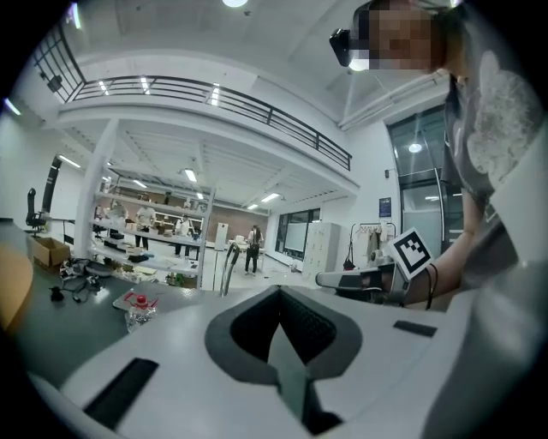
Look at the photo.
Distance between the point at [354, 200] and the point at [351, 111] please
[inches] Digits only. 108.9
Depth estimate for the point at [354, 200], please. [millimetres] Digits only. 3161
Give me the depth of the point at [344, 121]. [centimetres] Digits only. 317.9
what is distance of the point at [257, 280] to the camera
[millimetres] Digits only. 3252
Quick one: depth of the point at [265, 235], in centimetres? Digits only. 694.2
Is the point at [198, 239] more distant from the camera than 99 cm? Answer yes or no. yes
